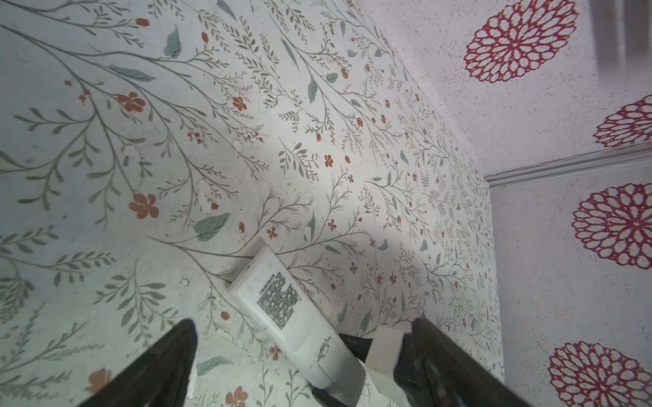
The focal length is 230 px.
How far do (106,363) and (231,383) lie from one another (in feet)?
0.295

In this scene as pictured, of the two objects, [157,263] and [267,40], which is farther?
[267,40]

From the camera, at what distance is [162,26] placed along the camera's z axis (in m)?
0.197

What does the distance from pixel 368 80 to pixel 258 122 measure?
251mm

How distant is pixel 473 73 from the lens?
53.7 centimetres

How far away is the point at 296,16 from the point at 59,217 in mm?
327

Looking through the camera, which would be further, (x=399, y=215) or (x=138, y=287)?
(x=399, y=215)

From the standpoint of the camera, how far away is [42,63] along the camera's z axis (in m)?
0.147

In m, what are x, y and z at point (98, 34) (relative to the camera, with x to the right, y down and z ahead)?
(-0.153, -0.116, 0.168)

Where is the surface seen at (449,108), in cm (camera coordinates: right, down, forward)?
(39.2, -24.1, 62.6)

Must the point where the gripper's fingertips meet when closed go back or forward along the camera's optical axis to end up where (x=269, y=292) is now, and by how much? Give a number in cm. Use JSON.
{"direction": "forward", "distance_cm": 10.6}

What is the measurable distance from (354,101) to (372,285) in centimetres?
26.2

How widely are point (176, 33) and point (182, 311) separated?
0.731ft

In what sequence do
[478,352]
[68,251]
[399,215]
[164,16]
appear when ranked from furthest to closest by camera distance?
1. [478,352]
2. [399,215]
3. [164,16]
4. [68,251]

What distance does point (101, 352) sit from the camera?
14.3 centimetres

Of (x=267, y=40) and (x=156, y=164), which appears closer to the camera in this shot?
(x=156, y=164)

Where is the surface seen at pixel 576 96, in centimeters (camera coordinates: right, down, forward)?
(62.6, -22.7, 52.9)

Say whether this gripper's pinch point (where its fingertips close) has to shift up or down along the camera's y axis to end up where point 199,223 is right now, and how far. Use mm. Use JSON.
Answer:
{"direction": "up", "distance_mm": 34}

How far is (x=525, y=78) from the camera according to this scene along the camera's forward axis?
0.521 metres

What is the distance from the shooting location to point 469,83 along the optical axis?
557mm

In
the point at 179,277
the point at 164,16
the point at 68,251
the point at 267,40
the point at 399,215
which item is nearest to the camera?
the point at 68,251

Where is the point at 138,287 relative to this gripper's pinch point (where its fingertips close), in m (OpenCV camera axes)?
(-0.117, 0.006, 0.066)

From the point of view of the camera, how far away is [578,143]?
63.0 cm

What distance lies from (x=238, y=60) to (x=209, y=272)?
20.1 centimetres

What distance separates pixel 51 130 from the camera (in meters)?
0.145

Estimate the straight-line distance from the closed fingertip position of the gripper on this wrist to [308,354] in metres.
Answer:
0.144

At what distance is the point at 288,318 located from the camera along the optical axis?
8.14 inches
